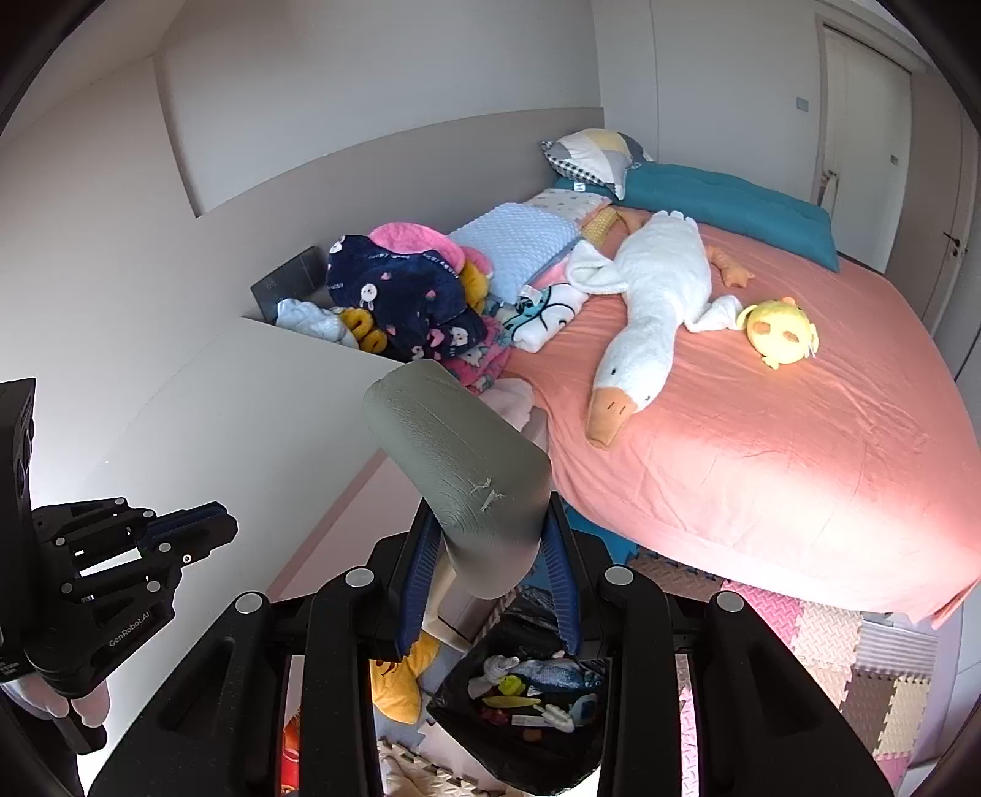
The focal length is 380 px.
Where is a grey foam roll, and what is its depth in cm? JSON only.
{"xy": [485, 480], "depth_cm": 9.5}
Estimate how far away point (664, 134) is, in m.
1.839
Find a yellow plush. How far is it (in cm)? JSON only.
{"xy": [778, 327], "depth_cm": 68.3}
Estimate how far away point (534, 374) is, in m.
0.772
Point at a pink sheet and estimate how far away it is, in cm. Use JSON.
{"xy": [754, 471], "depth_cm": 58.9}
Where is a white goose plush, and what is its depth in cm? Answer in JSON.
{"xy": [662, 275], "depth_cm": 78.0}
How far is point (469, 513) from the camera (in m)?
0.094
